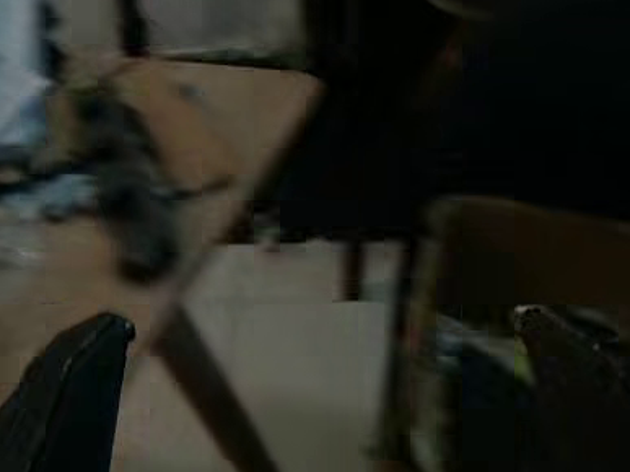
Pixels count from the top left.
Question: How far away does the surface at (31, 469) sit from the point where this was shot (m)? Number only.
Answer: 0.07

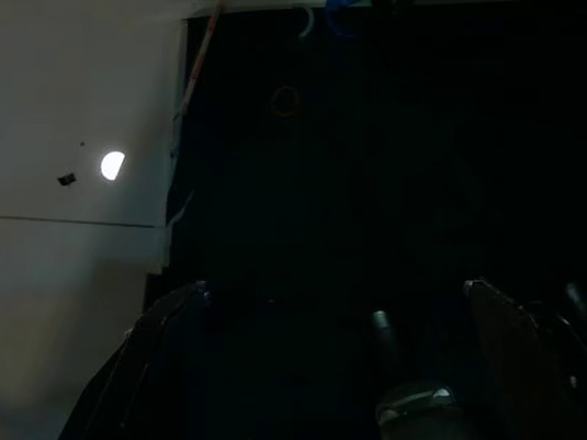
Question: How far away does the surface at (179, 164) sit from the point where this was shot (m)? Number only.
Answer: 0.74

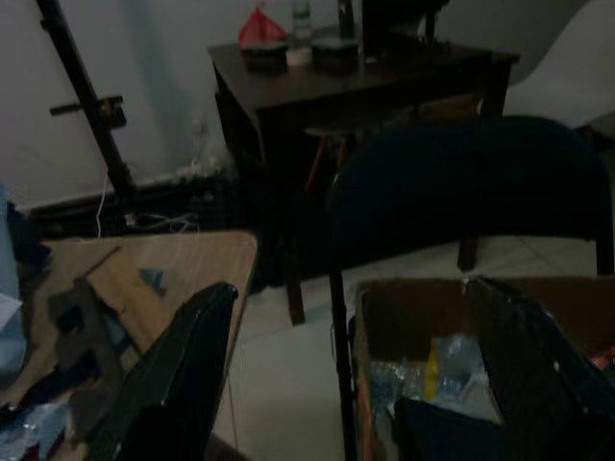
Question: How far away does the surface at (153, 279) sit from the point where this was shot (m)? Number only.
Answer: 0.35

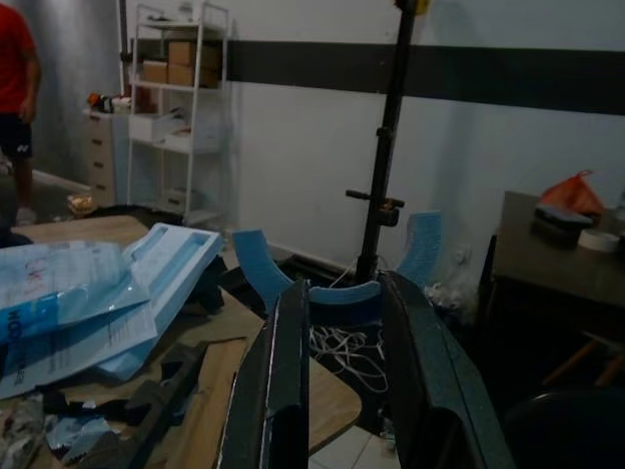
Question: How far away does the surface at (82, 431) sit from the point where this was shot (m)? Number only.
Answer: 0.31

